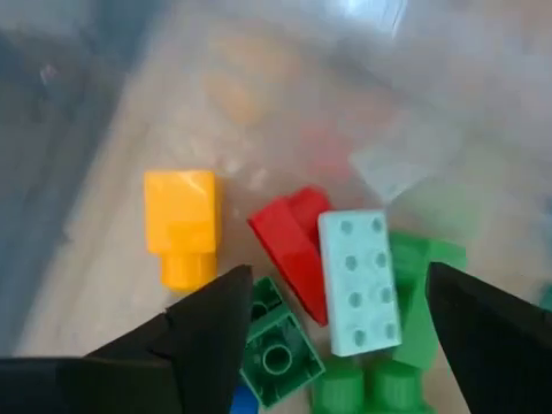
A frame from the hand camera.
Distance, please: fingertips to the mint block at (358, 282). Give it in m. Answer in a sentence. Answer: Distance from the claw tips to the mint block at (358, 282) is estimated at 0.062 m.
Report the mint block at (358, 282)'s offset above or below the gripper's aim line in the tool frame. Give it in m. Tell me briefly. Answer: Move the gripper 0.033 m down.
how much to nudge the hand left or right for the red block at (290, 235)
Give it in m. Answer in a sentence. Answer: To line the gripper up with the red block at (290, 235), it needs to move 0.016 m to the left.
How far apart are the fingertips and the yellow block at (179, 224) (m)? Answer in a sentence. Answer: The separation between the fingertips and the yellow block at (179, 224) measures 0.092 m.
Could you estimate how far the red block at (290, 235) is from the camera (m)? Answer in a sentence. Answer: The red block at (290, 235) has a depth from the camera of 0.176 m.
